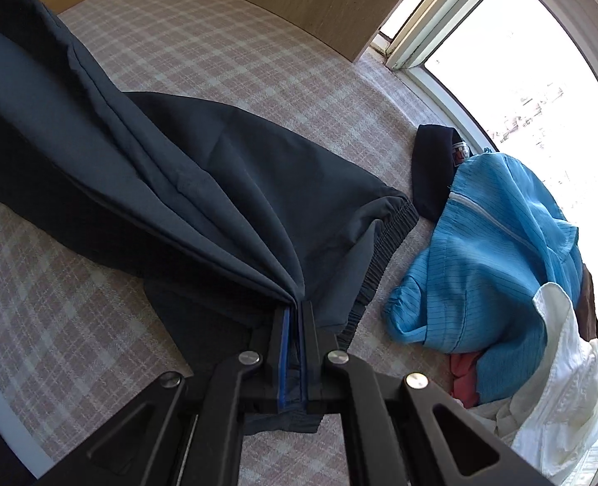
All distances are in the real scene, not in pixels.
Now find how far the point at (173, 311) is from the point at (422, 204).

roughly 250mm

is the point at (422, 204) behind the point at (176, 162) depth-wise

Yes

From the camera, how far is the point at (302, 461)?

Somewhere near 150mm.

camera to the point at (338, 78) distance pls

278mm from the camera.

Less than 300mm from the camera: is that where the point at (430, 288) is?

Yes

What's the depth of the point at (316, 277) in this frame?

Approximately 176mm.

